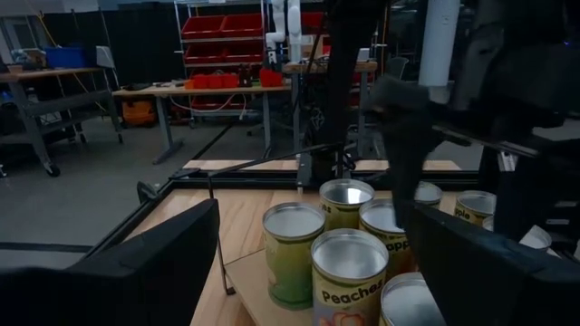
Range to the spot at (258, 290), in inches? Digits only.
13.9

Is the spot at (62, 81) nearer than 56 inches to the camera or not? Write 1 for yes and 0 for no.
0

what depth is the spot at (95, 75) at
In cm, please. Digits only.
370.9

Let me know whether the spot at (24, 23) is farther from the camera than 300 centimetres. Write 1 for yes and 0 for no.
1

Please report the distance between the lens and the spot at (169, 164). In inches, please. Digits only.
130.3

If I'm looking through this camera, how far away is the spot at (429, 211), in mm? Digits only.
95

